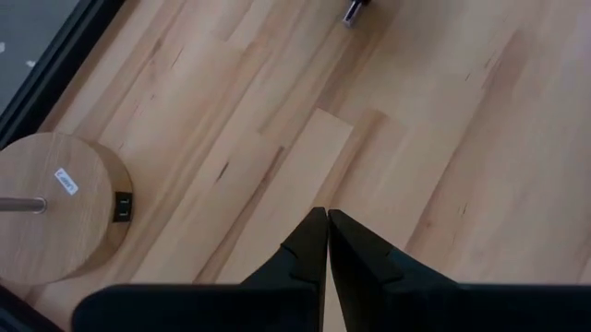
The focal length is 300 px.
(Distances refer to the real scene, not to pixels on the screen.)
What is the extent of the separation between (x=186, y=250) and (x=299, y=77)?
20.3 cm

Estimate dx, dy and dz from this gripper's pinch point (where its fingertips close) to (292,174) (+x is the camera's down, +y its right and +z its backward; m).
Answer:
(-0.014, -0.015, -0.178)

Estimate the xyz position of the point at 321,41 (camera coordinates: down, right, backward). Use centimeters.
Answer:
(-13.1, 2.5, -30.7)

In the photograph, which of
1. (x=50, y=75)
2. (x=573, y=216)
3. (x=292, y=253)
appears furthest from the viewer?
(x=50, y=75)

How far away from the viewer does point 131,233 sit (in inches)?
11.45

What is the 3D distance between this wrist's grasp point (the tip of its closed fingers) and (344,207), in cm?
17.4

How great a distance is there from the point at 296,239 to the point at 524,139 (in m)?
0.294

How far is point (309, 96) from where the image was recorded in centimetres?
29.9

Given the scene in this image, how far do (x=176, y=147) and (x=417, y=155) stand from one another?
236mm

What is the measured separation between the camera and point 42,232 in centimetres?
26.2

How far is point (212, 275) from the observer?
11.00 inches

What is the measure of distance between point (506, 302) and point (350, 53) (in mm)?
300

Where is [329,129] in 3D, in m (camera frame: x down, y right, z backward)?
(-0.039, 0.031, -0.292)

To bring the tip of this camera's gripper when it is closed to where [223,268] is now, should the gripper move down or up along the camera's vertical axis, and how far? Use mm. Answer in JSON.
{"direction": "down", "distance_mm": 74}

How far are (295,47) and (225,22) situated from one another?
82 mm

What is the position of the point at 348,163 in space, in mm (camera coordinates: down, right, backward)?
(-5, 49, -285)

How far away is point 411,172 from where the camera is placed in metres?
0.280

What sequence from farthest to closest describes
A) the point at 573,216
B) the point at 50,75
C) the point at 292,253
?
the point at 50,75, the point at 573,216, the point at 292,253

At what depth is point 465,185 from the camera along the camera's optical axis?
274 millimetres

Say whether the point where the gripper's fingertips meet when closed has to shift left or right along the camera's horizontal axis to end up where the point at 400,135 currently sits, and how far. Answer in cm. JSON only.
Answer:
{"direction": "right", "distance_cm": 8.8}

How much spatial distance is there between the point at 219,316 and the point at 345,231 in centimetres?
5.4

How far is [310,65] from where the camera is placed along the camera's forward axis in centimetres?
30.3

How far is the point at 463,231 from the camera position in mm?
268

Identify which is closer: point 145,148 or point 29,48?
point 145,148

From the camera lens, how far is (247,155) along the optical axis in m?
0.294

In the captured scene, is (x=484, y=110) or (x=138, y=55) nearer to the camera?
(x=484, y=110)

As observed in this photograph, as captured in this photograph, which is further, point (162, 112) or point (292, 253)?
point (162, 112)
